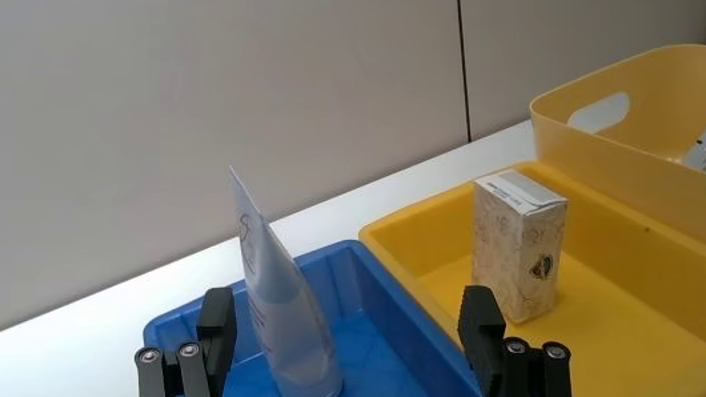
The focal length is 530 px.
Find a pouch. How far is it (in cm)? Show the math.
Location: (284, 328)
Edge pixels: (250, 300), (304, 277)
Size in the image = sqrt((304 - 250)^2 + (300 - 277)^2) = 59 px
True size: about 3.1 cm
Depth = focal length * true size / size in the image = 530 * 3.1 / 59 = 27.8 cm
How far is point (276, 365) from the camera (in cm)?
29.8
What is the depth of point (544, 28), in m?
0.653
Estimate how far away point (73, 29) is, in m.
0.399
